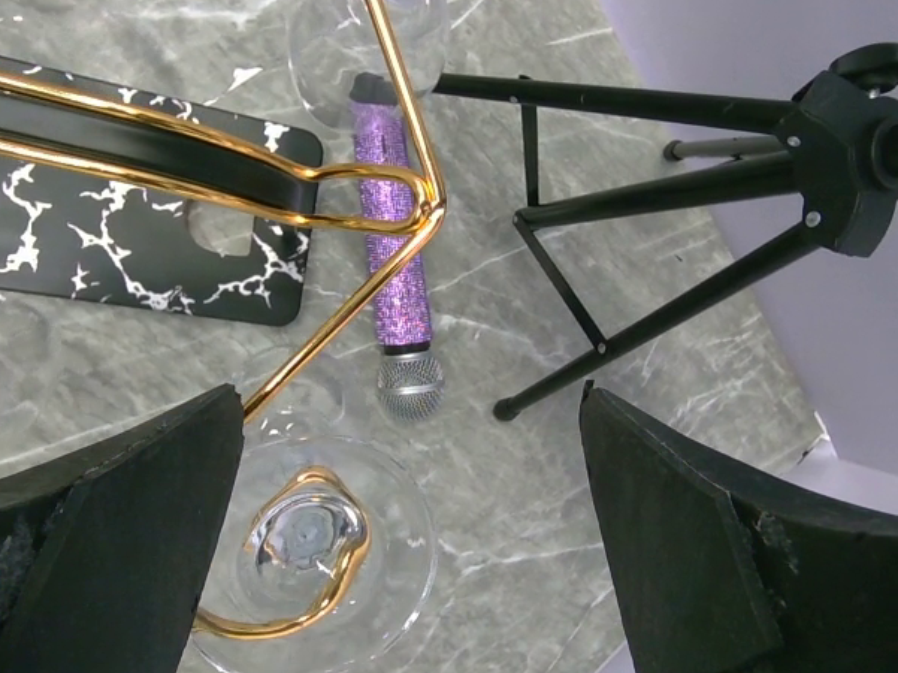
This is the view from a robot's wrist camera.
If depth keying removed only the more distant of the black tripod seen at x=827, y=144 and the purple glittery stick seen at x=401, y=308, would the purple glittery stick seen at x=401, y=308 stay in the picture? no
A list sorted from nearest to farthest from the camera puts the black tripod seen at x=827, y=144 before the purple microphone seen at x=411, y=373. Is that order correct or wrong? correct
To widen the gap between the purple microphone seen at x=411, y=373 and the black tripod seen at x=827, y=144 by moving only the purple microphone seen at x=411, y=373, should it be shoved left or right in the image? left
